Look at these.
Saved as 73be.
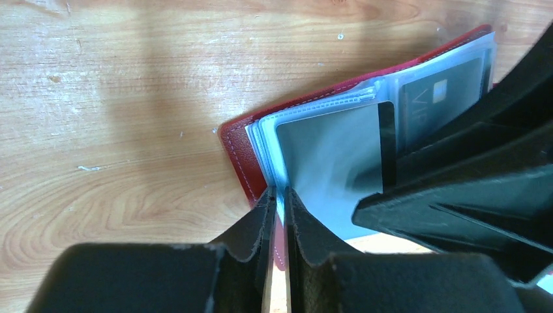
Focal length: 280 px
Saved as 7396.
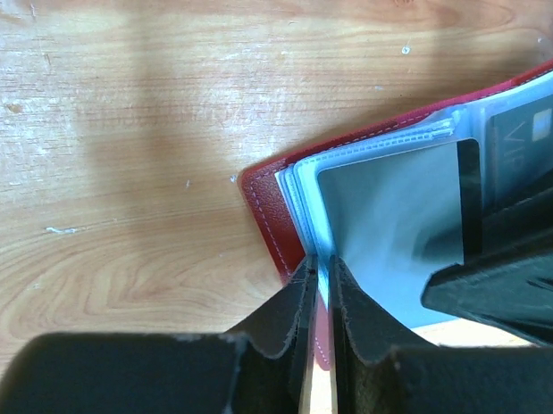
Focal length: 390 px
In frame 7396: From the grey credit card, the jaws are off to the left as seen in the photo.
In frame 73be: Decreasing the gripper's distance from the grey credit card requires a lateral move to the right.
